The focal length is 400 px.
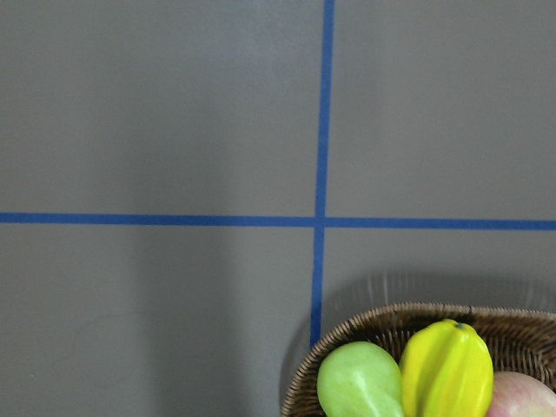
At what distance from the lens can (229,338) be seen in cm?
36.1

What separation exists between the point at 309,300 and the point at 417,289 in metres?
0.098

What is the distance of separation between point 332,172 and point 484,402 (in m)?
0.209

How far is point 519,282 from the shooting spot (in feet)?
1.196

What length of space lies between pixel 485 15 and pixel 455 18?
27 millimetres

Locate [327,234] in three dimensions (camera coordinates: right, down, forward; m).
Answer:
(0.044, 0.024, 0.359)

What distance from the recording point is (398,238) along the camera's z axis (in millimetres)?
360

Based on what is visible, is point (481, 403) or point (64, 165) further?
point (64, 165)

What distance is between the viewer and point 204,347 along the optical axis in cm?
36.0

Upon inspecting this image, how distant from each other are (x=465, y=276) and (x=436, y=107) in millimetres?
155

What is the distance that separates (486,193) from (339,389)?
0.705ft

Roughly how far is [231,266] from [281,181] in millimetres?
88

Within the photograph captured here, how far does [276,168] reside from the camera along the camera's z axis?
0.355 meters

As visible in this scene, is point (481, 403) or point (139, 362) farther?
point (139, 362)

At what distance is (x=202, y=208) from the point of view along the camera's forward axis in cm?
35.5

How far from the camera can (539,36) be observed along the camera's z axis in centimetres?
35.7

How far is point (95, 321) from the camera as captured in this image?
357 mm

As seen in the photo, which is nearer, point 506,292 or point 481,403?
point 481,403

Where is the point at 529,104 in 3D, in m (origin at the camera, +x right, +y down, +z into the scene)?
(0.226, -0.092, 0.360)

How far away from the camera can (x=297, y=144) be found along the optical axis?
0.355 m

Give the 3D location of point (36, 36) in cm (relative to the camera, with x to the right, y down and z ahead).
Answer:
(-20.9, -14.7, 34.4)
